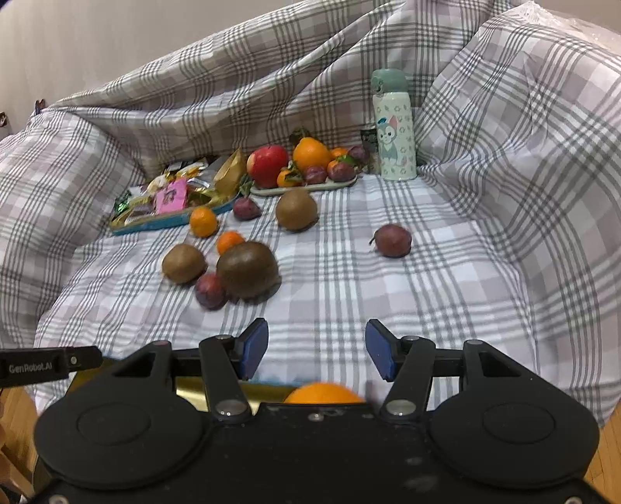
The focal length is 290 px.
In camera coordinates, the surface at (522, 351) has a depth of twenty centimetres.
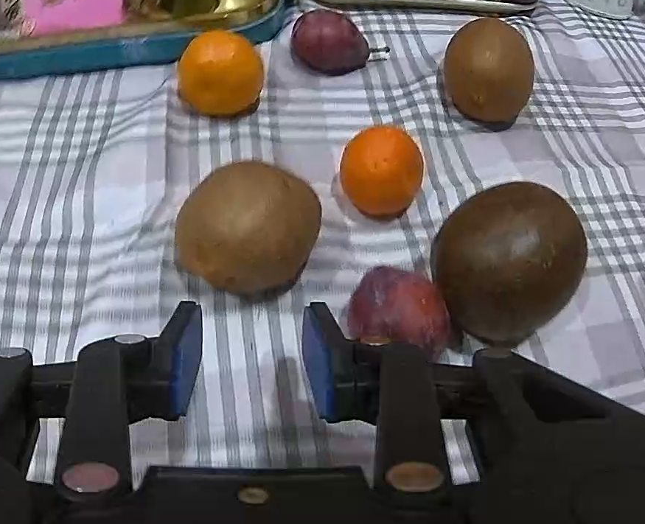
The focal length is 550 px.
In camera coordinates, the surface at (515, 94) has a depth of twenty-seven centimetres.
